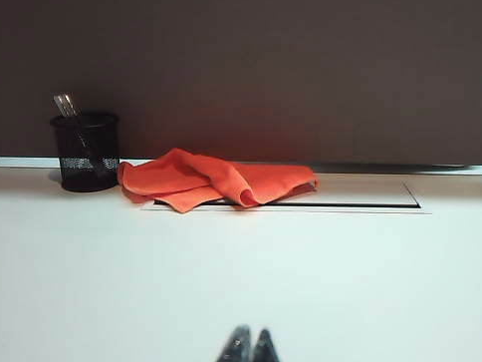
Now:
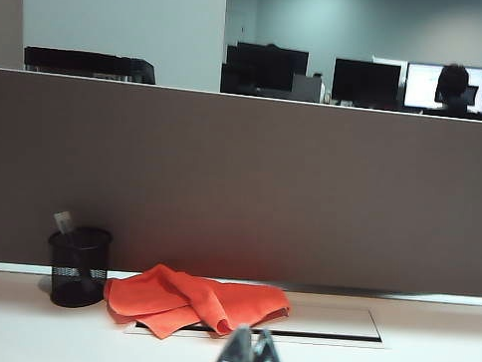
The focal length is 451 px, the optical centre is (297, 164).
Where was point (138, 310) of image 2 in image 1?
[155, 189]
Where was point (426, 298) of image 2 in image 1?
[466, 172]
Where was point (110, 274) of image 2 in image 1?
[122, 161]
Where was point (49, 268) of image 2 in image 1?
[57, 160]
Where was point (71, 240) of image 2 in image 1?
[74, 121]
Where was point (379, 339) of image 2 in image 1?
[418, 206]
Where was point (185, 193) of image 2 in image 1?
[193, 66]
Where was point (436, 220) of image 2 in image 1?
[477, 79]
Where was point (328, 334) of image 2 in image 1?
[361, 204]
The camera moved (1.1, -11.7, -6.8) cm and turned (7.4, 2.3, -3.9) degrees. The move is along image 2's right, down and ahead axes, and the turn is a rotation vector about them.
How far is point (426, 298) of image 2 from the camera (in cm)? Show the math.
Same point in image 1: (466, 172)
Lens distortion: small
With the camera's turn undone = (466, 172) rotated by (-7.4, -2.3, 3.9) degrees = (445, 241)
Shift in y = 241 - 298 = -57 px
Pixels from centre = 241 - 164 = 77 px
Depth = (focal length · move down - pixels from centre · move ahead) / shift = (451 · (-11.7) - 77 · (-6.8)) / (-57) = (-5276.7 - (-523.6)) / (-57) = -4753.1 / (-57) = 83.4 cm
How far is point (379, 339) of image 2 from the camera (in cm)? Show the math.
Same point in image 1: (418, 206)
Lens distortion: small
With the camera's turn undone = (418, 206) rotated by (-7.4, -2.3, 3.9) degrees = (396, 273)
Shift in y = 273 - 339 = -66 px
Pixels from centre = 273 - 164 = 109 px
Depth = (focal length · move down - pixels from centre · move ahead) / shift = (451 · (-11.7) - 109 · (-6.8)) / (-66) = (-5276.7 - (-741.2)) / (-66) = -4535.5 / (-66) = 68.7 cm
